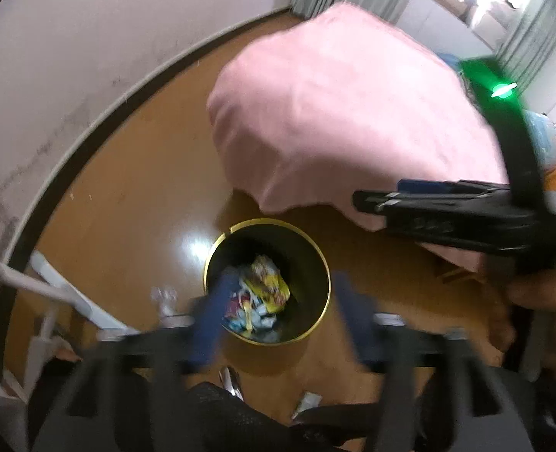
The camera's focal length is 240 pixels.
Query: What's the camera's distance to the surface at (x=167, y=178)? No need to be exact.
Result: Approximately 71 centimetres.
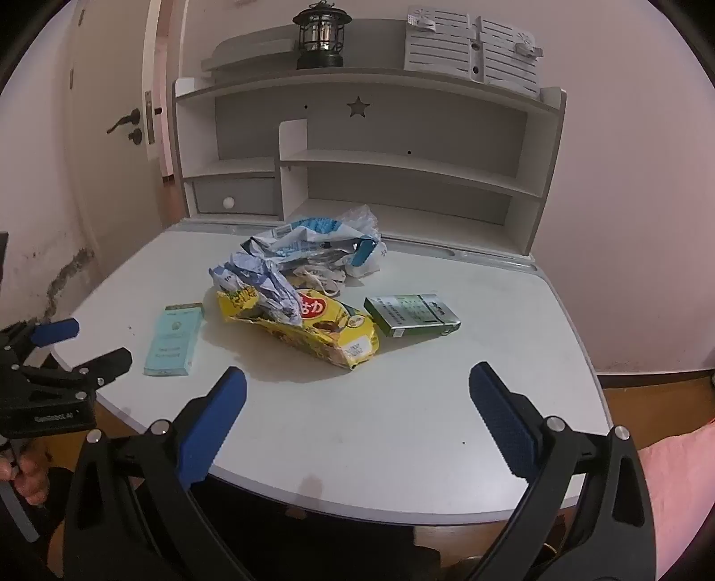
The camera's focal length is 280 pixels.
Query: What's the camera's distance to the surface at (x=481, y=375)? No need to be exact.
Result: Approximately 10 centimetres.
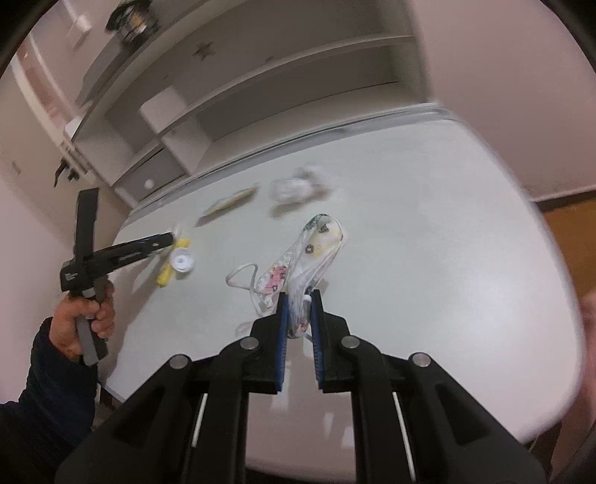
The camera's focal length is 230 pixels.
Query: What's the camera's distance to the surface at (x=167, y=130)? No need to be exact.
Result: Approximately 35 centimetres.
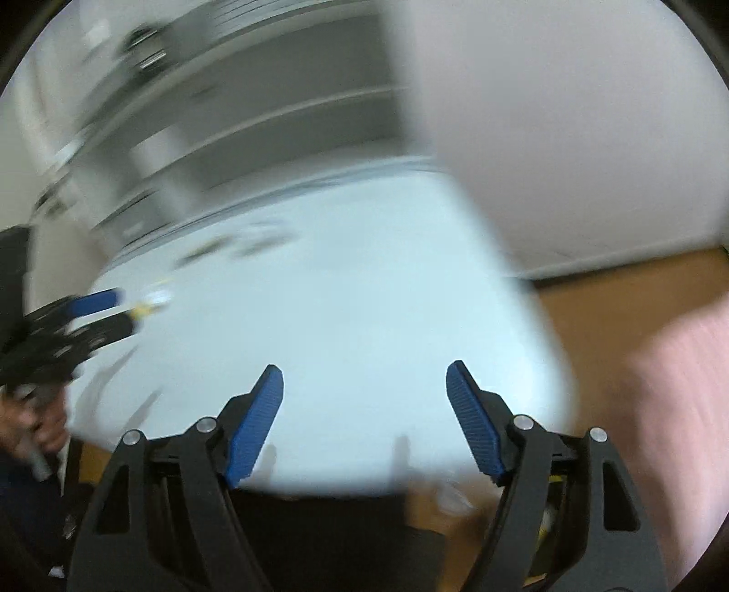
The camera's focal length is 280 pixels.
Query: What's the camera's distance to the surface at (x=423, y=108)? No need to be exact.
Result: Approximately 52 centimetres.
